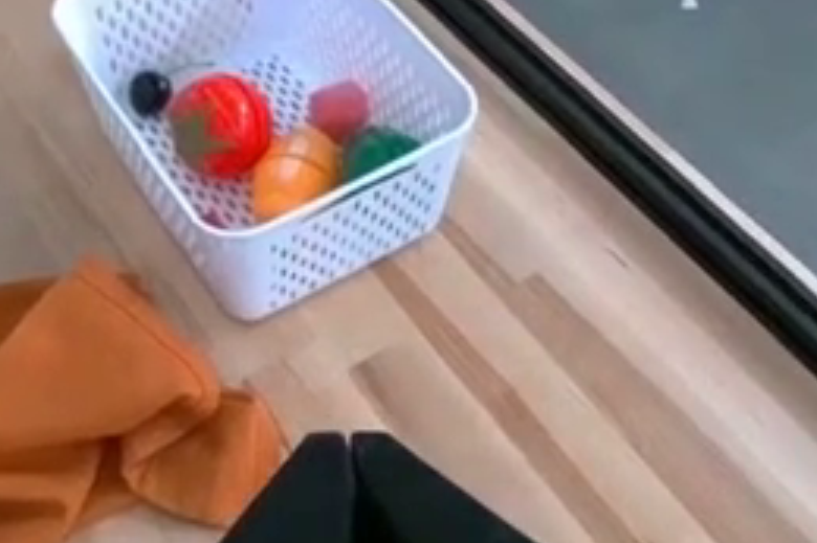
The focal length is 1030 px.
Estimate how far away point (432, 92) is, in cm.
49.8
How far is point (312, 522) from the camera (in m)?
0.08
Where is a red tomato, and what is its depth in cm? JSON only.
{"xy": [218, 111], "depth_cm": 52.1}
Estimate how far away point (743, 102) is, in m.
1.73
